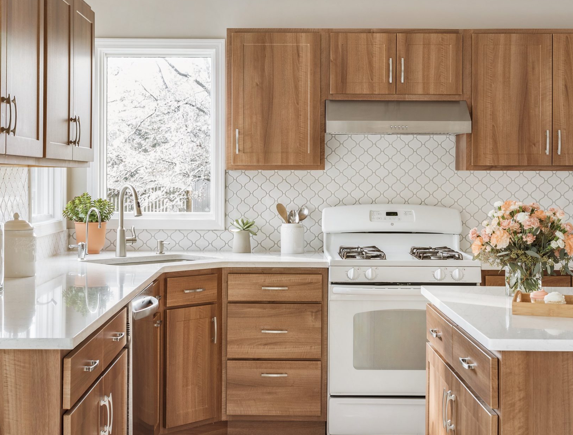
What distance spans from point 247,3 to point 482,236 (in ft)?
7.82

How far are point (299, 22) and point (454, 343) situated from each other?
8.17ft

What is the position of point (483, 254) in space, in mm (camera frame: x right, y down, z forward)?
(711, 132, 2590)

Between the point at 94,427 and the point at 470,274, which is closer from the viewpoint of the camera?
the point at 94,427

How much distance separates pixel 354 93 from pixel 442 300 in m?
1.69

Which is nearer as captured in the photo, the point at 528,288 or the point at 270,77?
the point at 528,288

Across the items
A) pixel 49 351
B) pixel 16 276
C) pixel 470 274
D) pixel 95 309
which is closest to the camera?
pixel 49 351

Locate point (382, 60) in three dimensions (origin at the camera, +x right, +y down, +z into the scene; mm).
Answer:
(550, -909, 4025)

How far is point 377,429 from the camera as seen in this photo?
3.83m

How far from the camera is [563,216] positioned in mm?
2535

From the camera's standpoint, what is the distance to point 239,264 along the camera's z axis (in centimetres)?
379

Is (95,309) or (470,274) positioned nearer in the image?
(95,309)

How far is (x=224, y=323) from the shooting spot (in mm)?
3806

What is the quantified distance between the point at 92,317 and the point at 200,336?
1.57 m

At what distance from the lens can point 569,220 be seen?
4537 millimetres

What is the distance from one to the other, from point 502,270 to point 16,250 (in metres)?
2.60

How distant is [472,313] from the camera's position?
2437mm

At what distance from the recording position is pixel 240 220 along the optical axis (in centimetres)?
424

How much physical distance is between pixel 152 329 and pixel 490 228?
1545 millimetres

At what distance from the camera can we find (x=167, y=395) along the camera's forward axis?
356 centimetres

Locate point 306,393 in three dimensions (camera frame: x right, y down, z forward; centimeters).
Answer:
(11, 97, 385)

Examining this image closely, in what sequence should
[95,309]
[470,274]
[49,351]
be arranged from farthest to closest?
1. [470,274]
2. [95,309]
3. [49,351]

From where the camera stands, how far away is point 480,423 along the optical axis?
219 cm
